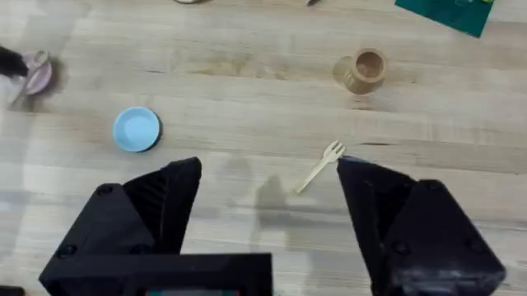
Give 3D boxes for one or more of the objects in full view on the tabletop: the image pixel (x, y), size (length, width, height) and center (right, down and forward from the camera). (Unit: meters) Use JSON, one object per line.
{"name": "wooden cup", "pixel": [366, 75], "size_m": [0.065, 0.055, 0.058], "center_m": [0.167, -0.122, 0.496]}

